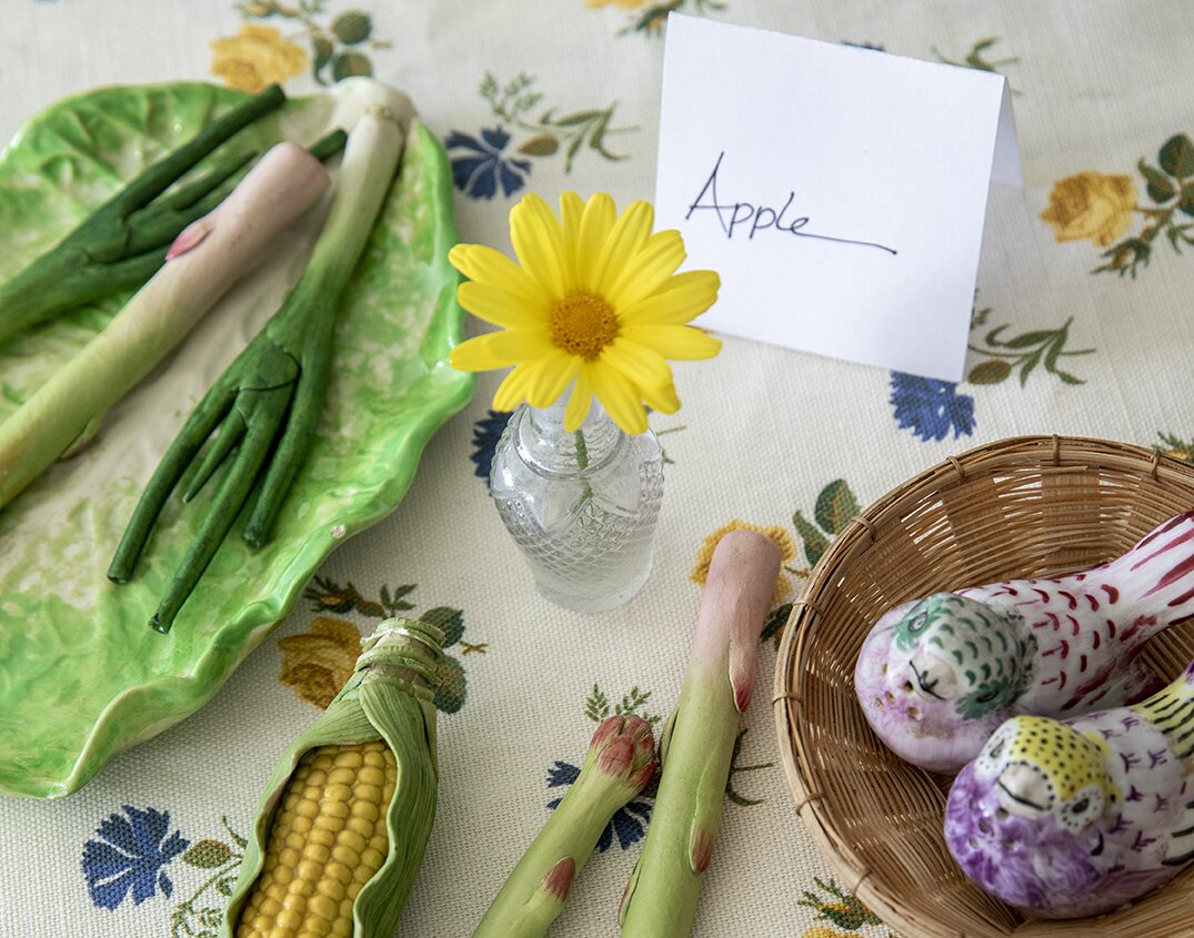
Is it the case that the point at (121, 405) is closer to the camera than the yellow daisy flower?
No
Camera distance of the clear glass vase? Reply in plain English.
Depth: 0.475 m.
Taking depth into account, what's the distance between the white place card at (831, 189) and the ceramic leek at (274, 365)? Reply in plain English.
roughly 0.158 m
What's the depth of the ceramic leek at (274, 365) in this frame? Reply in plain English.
Maybe 0.531 m.
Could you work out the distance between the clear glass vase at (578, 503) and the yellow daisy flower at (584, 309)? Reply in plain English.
Estimated: 0.065 m.
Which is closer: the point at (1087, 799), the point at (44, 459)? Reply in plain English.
The point at (1087, 799) is the nearer one.
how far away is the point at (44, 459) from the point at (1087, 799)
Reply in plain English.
Looks like 0.287 m.
